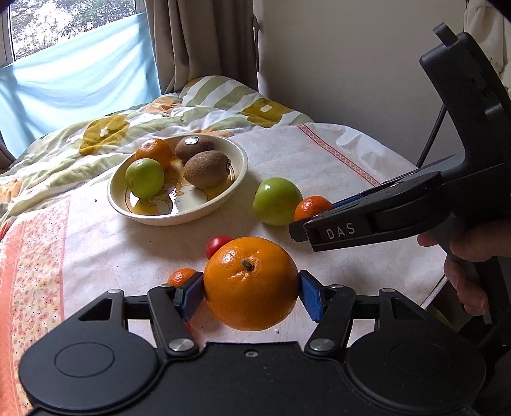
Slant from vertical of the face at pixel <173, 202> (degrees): 89°
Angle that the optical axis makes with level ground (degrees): 44°
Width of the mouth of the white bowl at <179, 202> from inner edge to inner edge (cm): 18.4 cm
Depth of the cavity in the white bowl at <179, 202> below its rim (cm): 3.1 cm
